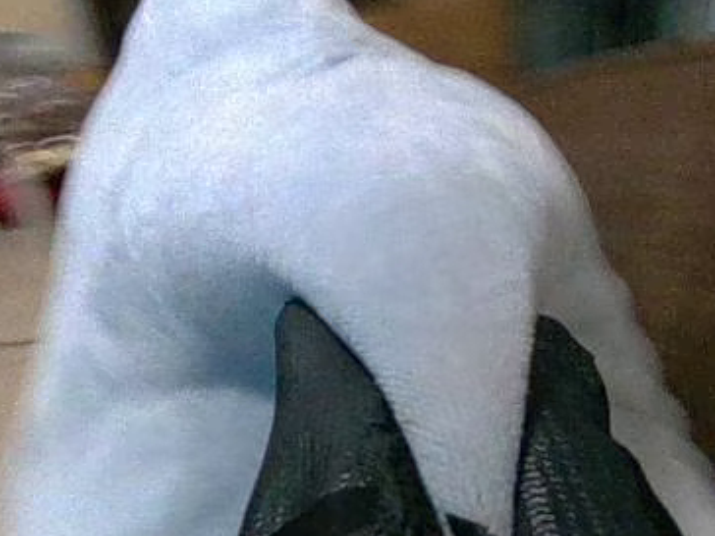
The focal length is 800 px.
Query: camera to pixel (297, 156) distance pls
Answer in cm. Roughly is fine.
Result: approx. 9 cm
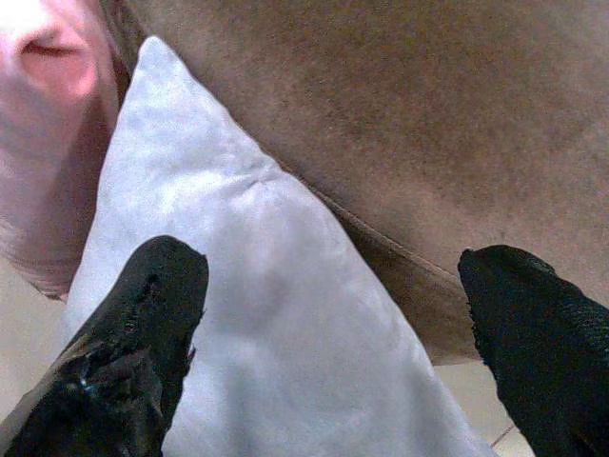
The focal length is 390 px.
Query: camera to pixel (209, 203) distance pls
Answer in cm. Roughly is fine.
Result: approx. 18 cm
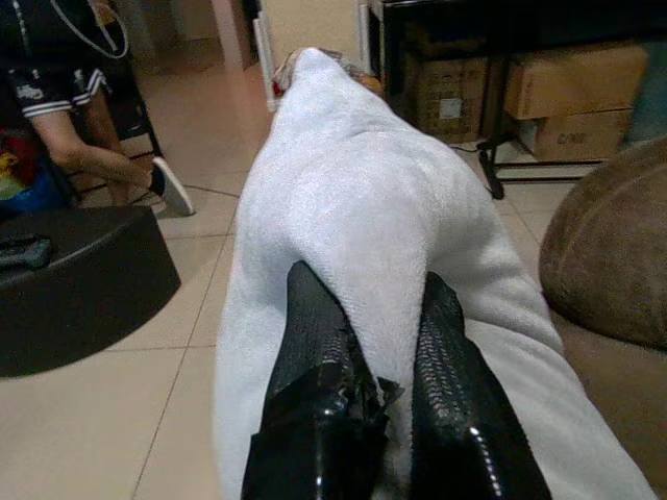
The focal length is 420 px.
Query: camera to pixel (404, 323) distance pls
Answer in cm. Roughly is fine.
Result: approx. 6 cm
